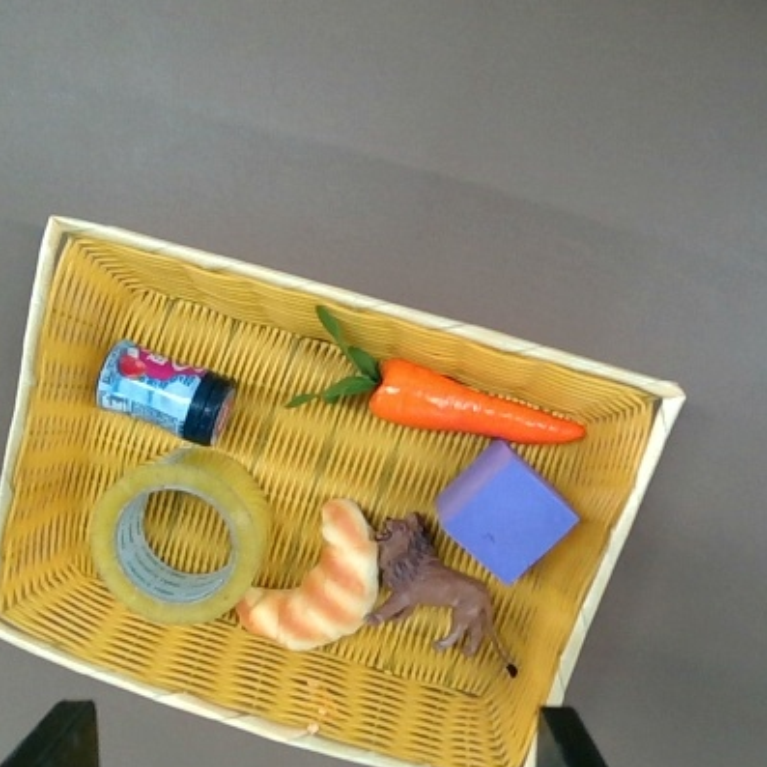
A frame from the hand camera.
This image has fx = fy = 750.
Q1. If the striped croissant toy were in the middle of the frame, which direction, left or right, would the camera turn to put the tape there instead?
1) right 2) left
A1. 2)

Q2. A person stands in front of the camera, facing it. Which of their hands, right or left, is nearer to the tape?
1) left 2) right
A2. 2)

